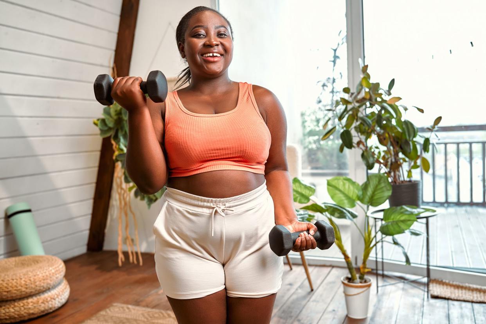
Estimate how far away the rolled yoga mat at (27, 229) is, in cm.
306.1
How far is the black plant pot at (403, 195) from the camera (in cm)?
253.9
